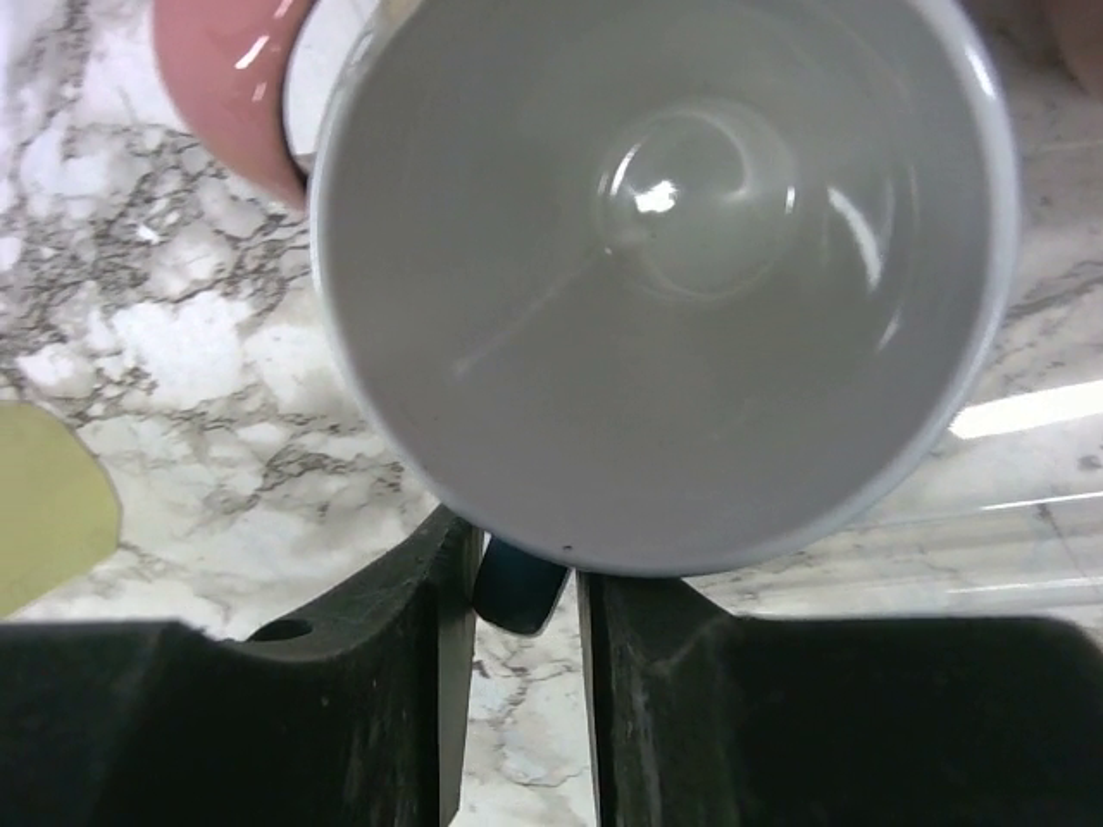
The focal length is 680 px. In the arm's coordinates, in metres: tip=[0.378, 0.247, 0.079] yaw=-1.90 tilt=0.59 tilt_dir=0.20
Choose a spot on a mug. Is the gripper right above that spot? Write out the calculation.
Mug: at (664, 266)
Spot straight below the gripper: (604, 412)
Offset right in the picture ~ 0.022 m
Offset up in the picture ~ 0.049 m
Picture right, in the arm's axes = (cos(yaw), sin(yaw)) = (cos(-1.90), sin(-1.90)) = (-0.323, -0.946)
Picture up, in the arm's axes = (-sin(yaw), cos(yaw)) = (0.946, -0.323)
Move = offset right * picture right + offset up * picture up = 0.022 * (-0.323, -0.946) + 0.049 * (0.946, -0.323) = (0.039, -0.037) m
Target = tip + move = (0.378, 0.247) + (0.039, -0.037) = (0.417, 0.210) m
Distance to move = sqrt(0.039**2 + (-0.037)**2) = 0.054 m
Lined up (within 0.02 m)? 0.054 >= 0.02, so no
